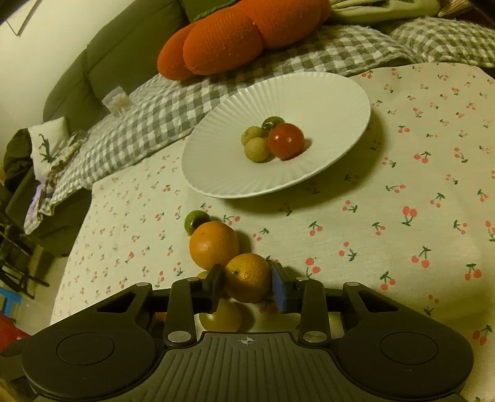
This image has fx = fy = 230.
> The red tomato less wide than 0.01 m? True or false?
False
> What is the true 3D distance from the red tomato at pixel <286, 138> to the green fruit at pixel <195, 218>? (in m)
0.111
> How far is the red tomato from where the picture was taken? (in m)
0.205
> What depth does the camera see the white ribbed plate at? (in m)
0.222
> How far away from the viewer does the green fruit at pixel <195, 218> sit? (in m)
0.205
